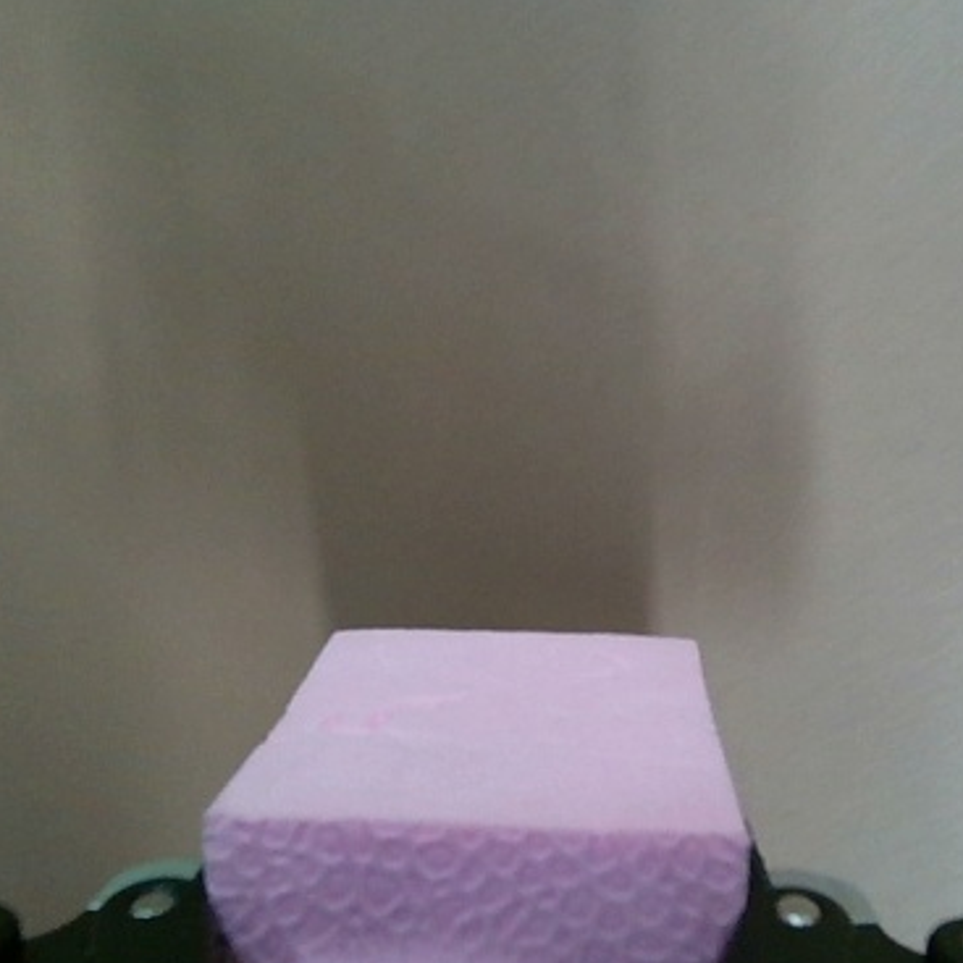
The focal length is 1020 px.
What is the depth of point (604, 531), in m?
0.204
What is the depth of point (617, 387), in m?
0.200
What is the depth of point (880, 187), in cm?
18.7
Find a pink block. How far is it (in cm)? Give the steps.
Pixel: (481, 851)
Edges: (205, 855), (746, 855)
Span in pixels = 746 - 205 = 541 px
Real span: about 5.9 cm
Distance from the camera = focal length * real span / span in pixels = 1020 * 5.9 / 541 = 11.1 cm
